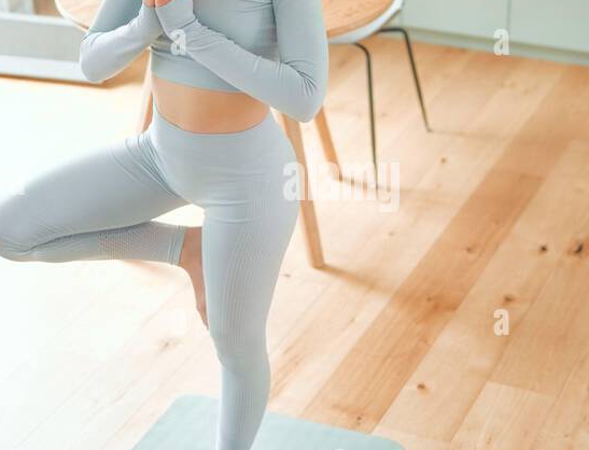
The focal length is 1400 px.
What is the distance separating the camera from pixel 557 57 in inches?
215

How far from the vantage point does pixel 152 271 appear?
13.2 feet

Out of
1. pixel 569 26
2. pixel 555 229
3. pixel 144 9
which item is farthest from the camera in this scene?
pixel 569 26

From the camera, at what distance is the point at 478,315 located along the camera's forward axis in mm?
3775

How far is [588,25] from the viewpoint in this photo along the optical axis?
17.3 feet

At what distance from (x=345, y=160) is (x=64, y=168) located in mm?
2021

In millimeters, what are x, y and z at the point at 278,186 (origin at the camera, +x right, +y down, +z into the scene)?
(-30, -72, 2659)

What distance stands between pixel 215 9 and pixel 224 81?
13 cm

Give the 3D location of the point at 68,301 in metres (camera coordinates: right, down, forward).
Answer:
(-0.62, 0.21, 3.84)

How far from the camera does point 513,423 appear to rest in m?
3.32

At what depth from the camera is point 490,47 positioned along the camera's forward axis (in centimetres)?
555

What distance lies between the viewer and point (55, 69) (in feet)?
17.3

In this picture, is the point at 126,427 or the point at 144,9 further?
the point at 126,427

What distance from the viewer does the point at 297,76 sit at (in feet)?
8.22

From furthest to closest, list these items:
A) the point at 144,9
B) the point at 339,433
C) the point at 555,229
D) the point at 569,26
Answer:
the point at 569,26, the point at 555,229, the point at 339,433, the point at 144,9

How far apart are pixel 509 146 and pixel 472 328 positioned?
121cm

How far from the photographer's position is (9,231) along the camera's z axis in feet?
8.88

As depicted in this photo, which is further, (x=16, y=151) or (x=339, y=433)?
(x=16, y=151)

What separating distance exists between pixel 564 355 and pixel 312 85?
1382 mm

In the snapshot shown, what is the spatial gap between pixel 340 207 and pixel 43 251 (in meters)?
1.73

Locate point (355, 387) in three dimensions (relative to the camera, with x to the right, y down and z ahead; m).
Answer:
(0.15, 0.40, 3.47)

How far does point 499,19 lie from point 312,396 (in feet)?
8.07

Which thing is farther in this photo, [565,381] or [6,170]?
[6,170]
